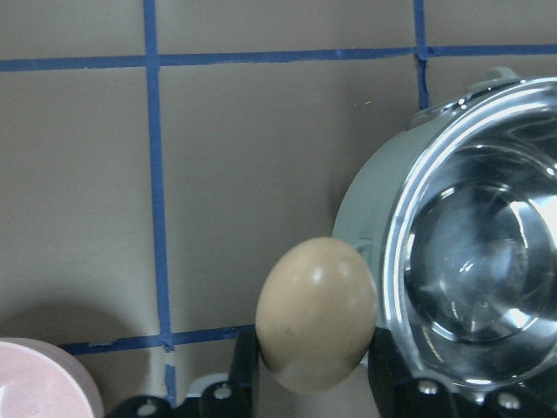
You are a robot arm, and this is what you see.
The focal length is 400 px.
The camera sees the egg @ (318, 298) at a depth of 5 in.
